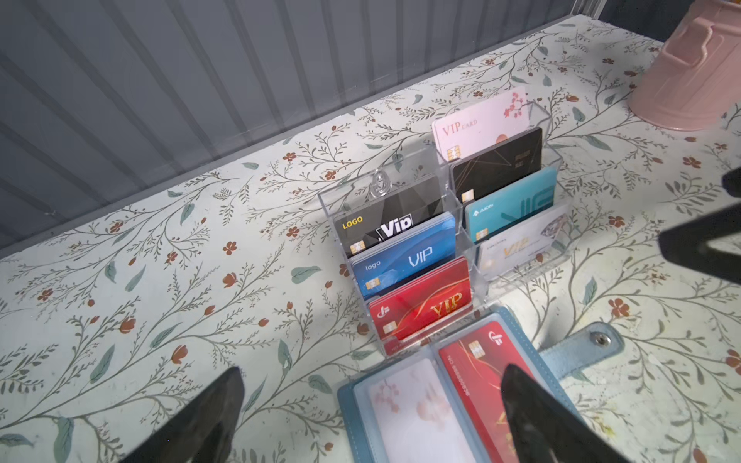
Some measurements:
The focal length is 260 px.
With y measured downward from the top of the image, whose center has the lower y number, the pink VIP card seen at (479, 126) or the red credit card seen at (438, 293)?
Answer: The pink VIP card
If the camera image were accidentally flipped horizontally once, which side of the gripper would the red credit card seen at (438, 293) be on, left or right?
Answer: Left
